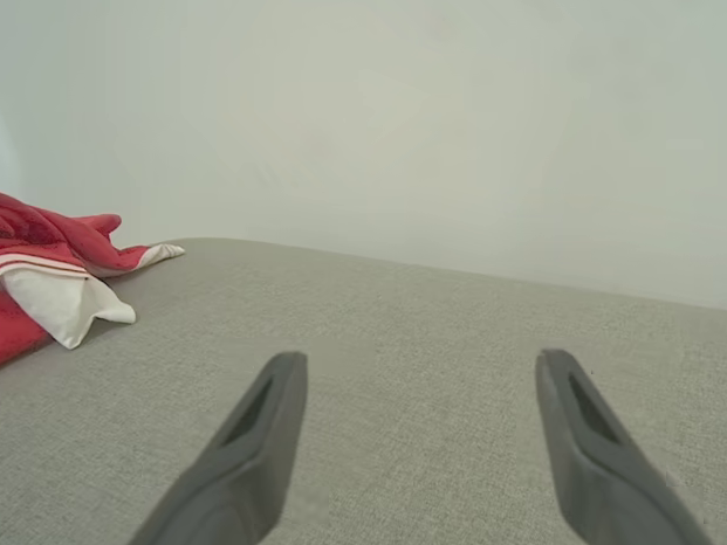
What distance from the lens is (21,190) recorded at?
1087mm

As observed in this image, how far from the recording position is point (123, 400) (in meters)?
0.33

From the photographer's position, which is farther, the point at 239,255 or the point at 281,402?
the point at 239,255

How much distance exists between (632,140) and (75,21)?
0.75 m

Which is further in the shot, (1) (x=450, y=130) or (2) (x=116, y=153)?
(2) (x=116, y=153)

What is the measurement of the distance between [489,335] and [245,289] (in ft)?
0.66

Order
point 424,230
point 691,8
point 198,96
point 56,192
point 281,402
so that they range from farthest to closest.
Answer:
point 56,192 > point 198,96 > point 424,230 > point 691,8 > point 281,402

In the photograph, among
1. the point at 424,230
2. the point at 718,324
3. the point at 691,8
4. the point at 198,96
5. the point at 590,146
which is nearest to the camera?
the point at 718,324

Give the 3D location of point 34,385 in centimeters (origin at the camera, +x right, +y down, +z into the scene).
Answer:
(-19.7, 6.9, 36.8)

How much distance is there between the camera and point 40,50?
90.8 centimetres

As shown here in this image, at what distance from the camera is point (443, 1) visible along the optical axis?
1.772 feet

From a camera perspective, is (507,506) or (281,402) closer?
(281,402)

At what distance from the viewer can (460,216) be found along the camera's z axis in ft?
2.01

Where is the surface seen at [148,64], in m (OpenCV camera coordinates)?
(-0.273, -0.266, 0.792)

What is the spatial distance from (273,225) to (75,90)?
38.0 cm

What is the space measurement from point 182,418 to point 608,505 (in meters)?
0.27

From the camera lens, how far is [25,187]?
3.556 ft

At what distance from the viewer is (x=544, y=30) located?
49.7 cm

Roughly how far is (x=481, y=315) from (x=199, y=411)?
18.0cm

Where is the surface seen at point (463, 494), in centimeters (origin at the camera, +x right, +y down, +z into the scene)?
(4.1, 9.2, 23.1)

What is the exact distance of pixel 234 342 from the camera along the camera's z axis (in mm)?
376

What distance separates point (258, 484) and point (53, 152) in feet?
3.45

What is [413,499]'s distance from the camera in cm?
23.3
